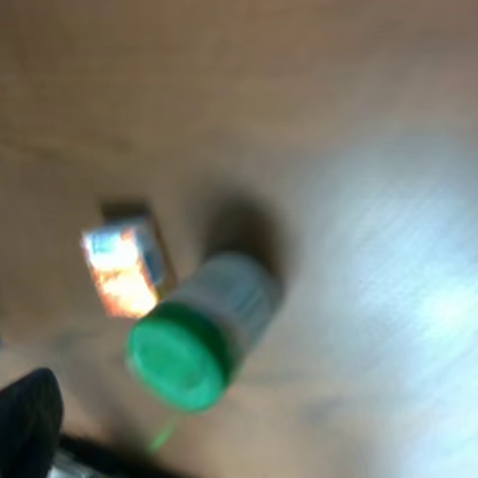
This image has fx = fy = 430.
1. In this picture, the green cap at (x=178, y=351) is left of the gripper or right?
Left
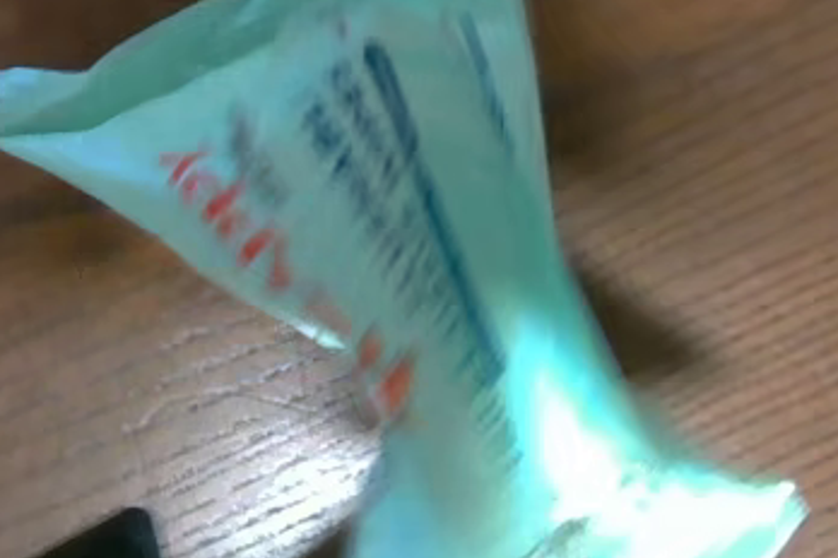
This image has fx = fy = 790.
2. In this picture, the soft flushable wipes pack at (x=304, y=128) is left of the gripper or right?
Left
